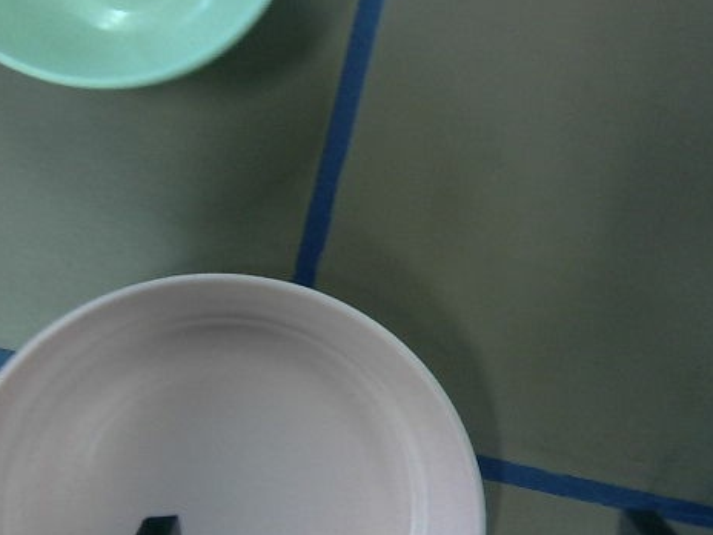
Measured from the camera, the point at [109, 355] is 29.0 centimetres away.
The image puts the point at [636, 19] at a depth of 31.3 centimetres.
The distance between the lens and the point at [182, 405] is 30.5 centimetres.
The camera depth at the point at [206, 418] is 30.8 centimetres.
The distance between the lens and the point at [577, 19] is 31.1 centimetres.
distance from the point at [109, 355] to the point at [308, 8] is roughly 16.7 centimetres
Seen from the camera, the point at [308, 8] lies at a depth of 30.0 centimetres.
